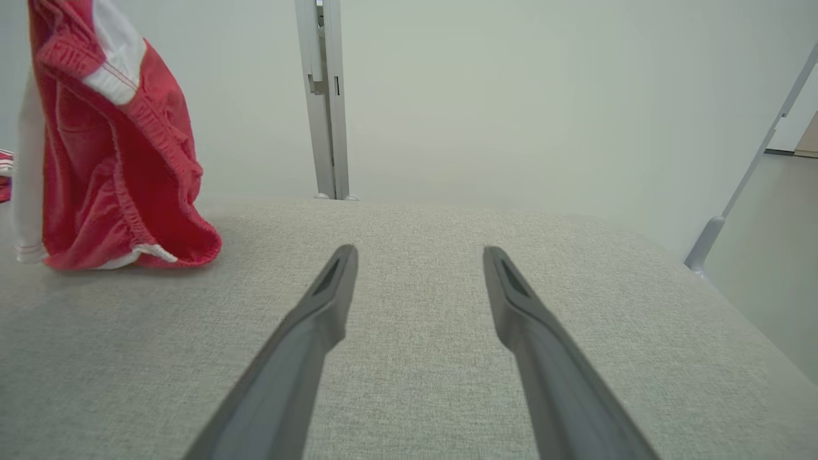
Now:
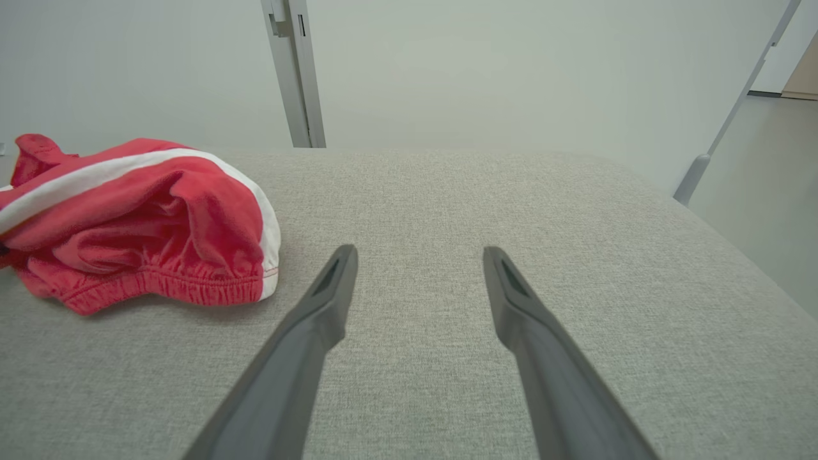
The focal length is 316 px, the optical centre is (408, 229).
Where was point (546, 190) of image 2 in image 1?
[565, 259]
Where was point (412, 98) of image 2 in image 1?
[433, 155]
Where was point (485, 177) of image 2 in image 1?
[506, 243]
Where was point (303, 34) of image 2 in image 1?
[337, 94]
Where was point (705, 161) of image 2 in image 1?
[720, 223]
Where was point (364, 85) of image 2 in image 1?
[389, 142]
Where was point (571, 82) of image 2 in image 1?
[585, 146]
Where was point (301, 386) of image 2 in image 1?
on the gripper
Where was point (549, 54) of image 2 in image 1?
[564, 121]
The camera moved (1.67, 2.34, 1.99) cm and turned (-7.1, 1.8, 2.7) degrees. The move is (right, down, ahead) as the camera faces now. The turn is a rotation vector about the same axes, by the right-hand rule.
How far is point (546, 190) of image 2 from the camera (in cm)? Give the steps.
Match in image 1: (565, 259)
Lens distortion: small
Without the rotation = (565, 259) rotated by (7.1, -1.8, -2.7) degrees = (553, 213)
Parallax in y = 213 - 190 = 23 px
Pixels from centre = 213 - 229 = -16 px
Depth = (focal length · move down - pixels from centre · move ahead) / parallax = (316 · 2.34 - (-16) · 1.99) / 23 = (739.44 - (-31.84)) / 23 = 771.28 / 23 = 33.5 cm
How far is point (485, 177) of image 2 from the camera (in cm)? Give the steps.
Match in image 1: (506, 243)
Lens distortion: small
Without the rotation = (506, 243) rotated by (7.1, -1.8, -2.7) degrees = (495, 199)
Parallax in y = 199 - 177 = 22 px
Pixels from centre = 199 - 229 = -30 px
Depth = (focal length · move down - pixels from centre · move ahead) / parallax = (316 · 2.34 - (-30) · 1.99) / 22 = (739.44 - (-59.7)) / 22 = 799.14 / 22 = 36.3 cm
